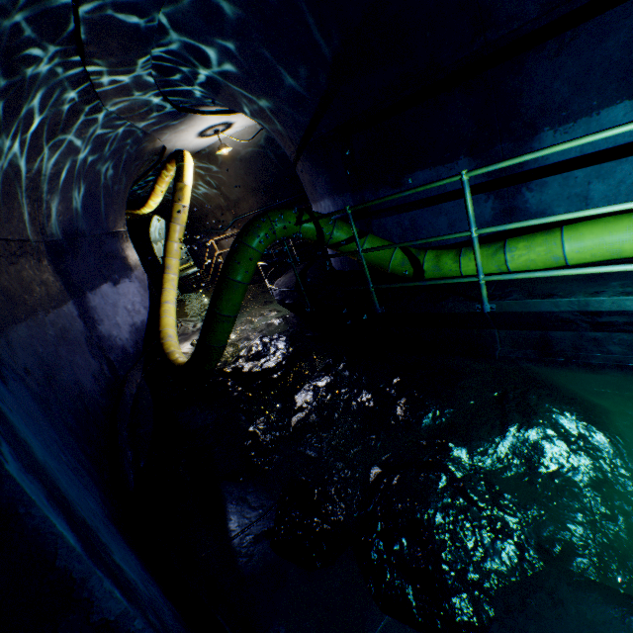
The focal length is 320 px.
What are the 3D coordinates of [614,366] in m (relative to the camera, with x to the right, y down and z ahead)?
(2.65, 0.44, 2.81)

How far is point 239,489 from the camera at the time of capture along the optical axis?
3.10 meters

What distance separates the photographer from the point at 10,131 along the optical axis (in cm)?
367

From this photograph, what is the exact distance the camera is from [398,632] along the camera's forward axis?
5.67ft

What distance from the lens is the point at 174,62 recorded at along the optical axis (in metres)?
4.42

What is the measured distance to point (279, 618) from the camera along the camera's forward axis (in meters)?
1.82

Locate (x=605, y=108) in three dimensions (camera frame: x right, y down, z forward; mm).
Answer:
(2699, -1943, 2953)

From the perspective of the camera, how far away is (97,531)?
1.03 meters

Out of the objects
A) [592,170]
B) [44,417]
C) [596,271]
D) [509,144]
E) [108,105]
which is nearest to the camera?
[44,417]

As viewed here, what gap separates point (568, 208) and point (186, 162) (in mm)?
8071

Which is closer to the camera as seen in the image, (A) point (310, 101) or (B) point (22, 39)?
(B) point (22, 39)

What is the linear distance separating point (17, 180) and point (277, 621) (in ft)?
18.3

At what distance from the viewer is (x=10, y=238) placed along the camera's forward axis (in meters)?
3.87

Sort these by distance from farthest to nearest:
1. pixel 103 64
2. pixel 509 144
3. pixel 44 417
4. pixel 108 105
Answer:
1. pixel 108 105
2. pixel 103 64
3. pixel 509 144
4. pixel 44 417

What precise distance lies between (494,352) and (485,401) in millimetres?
722

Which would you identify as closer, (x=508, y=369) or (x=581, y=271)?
(x=581, y=271)

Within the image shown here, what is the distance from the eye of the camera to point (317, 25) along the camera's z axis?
11.7 feet

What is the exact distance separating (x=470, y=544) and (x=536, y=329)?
7.10 feet

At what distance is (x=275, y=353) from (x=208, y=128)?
5.98m

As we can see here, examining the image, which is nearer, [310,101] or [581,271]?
[581,271]

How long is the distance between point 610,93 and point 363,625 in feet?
15.1

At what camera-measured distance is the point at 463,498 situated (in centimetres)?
216

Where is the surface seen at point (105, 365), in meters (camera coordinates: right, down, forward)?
(-3.46, 0.80, 5.18)
